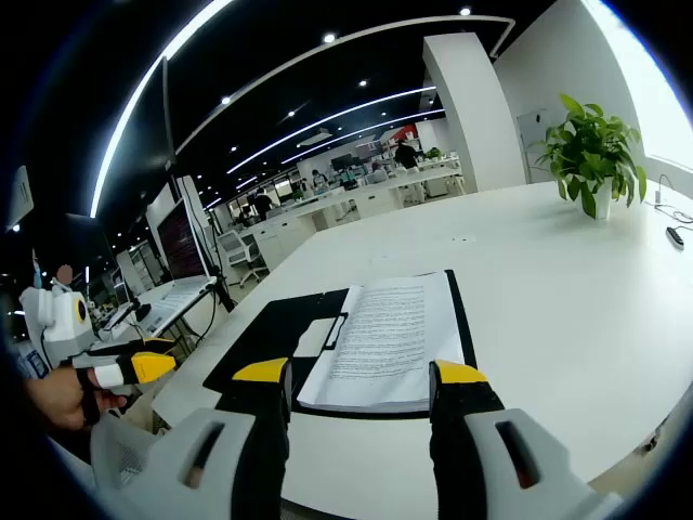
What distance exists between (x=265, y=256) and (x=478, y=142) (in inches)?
121.83

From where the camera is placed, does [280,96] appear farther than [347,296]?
Yes

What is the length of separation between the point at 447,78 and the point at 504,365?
3000mm

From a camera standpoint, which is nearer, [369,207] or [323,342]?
[323,342]

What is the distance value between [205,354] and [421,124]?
700.2cm

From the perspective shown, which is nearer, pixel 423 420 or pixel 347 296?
pixel 423 420

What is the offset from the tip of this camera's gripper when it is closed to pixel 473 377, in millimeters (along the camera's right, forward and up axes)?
(45, -48, 15)

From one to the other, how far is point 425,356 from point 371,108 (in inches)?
251.87

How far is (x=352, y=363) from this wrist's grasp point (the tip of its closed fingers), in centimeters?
19.4

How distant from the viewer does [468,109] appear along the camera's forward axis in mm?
1993

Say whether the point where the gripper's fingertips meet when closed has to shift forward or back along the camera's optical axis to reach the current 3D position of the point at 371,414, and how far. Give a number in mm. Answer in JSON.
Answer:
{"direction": "forward", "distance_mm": 101}

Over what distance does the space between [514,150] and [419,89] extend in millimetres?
3131

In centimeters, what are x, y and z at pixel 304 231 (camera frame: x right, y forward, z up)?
(-64.1, 282.2, 42.6)

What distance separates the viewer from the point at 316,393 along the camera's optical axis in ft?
0.882

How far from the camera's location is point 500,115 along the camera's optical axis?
1.903 meters

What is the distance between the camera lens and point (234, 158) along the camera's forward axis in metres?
4.685

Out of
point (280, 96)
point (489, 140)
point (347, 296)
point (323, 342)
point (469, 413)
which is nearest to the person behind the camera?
point (469, 413)

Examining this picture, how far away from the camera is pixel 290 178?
18.321 ft

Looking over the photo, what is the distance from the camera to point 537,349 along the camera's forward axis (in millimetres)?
207

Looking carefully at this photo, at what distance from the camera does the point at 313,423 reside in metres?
0.235

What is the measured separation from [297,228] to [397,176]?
1.717 m

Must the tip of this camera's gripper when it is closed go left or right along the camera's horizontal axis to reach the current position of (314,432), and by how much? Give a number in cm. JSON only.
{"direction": "left", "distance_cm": 5.4}

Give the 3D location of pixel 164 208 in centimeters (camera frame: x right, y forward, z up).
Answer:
(-364.2, 311.5, 107.4)

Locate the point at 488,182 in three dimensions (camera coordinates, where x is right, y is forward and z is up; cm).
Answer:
(163.0, 232.8, 100.9)

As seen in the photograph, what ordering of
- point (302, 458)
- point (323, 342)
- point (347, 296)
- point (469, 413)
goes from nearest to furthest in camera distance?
point (469, 413) < point (302, 458) < point (323, 342) < point (347, 296)

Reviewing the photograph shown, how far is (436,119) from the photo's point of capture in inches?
211.83

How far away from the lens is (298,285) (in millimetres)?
666
